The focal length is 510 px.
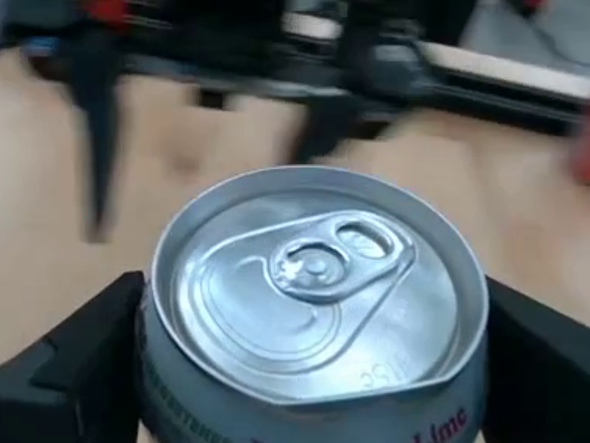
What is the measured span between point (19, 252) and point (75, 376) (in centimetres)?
26.7

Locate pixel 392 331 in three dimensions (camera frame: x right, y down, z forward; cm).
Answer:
(1.5, 1.7, 8.1)

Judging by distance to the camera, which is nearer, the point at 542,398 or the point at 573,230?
the point at 542,398

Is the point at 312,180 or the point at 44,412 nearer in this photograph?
the point at 44,412

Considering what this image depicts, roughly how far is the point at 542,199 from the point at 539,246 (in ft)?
0.235

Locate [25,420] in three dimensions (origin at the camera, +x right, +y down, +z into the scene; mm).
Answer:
(-31, 23, 56)

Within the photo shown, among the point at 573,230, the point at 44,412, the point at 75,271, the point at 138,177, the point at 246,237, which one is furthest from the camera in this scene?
the point at 573,230

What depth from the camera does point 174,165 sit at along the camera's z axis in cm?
39.1

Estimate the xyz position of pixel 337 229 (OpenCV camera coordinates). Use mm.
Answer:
(7, 1, 94)

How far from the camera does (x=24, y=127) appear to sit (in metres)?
0.384

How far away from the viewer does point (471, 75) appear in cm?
59.4

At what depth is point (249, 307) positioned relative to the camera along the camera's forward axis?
0.261ft

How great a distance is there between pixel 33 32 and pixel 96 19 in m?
0.026

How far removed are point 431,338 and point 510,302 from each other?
20 millimetres

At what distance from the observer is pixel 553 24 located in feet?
11.719

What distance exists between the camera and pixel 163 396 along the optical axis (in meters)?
0.078

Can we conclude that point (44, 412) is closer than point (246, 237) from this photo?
Yes

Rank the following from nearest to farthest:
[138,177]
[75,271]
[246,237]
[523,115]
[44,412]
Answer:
[44,412]
[246,237]
[75,271]
[138,177]
[523,115]

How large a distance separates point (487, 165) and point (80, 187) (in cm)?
36.5

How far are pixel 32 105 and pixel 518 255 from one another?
41.2 cm

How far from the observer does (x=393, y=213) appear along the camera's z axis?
0.100 meters

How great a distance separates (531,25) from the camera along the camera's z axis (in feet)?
11.493

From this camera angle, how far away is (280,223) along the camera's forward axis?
0.093 meters
